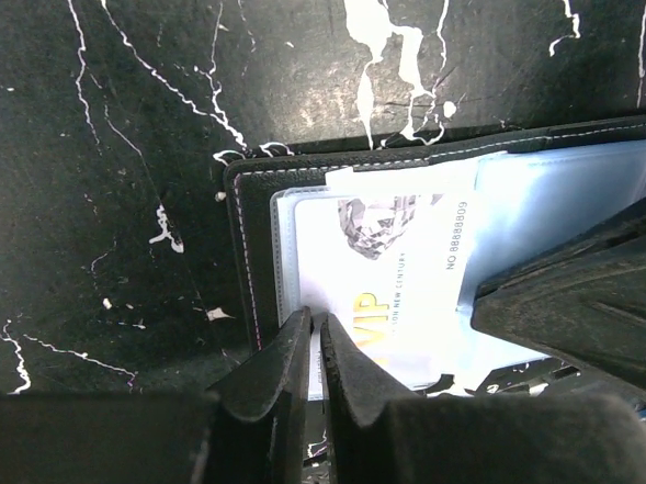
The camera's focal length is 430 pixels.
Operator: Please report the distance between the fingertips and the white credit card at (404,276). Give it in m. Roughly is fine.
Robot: 0.03 meters.
